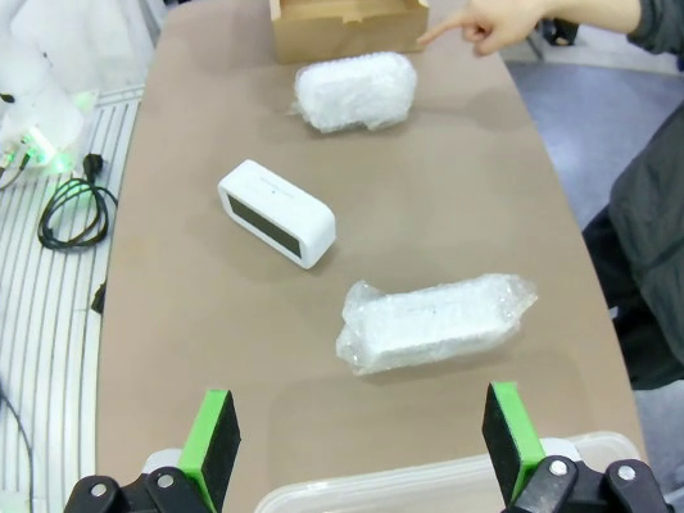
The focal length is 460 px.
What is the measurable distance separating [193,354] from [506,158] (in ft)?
1.552

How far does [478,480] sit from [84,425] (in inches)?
20.79

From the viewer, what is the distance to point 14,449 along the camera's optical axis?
545 mm

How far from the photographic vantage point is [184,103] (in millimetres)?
680

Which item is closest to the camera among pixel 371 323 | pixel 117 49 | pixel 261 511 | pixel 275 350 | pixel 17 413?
pixel 261 511

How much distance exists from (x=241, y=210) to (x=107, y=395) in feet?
0.856

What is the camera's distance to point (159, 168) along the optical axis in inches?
24.23

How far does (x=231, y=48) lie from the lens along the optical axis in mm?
744

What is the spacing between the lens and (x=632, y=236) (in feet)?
2.060

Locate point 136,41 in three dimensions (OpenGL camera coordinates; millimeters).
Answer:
(-908, 949, -1781)

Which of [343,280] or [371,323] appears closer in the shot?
[371,323]

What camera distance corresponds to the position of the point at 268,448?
0.436 m

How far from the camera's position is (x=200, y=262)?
54.1cm

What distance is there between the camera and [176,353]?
48.7 centimetres

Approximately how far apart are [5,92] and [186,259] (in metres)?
0.526

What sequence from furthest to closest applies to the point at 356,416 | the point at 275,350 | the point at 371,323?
1. the point at 275,350
2. the point at 356,416
3. the point at 371,323

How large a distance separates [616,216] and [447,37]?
0.417 meters

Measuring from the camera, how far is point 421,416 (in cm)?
44.8

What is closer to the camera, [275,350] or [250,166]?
[275,350]

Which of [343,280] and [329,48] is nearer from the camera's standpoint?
[343,280]

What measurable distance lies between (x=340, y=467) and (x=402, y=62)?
49.7 cm

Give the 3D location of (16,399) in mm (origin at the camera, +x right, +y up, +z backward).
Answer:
(-513, -221, -585)

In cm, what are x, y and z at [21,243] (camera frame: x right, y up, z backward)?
(-59.4, 2.8, -72.5)
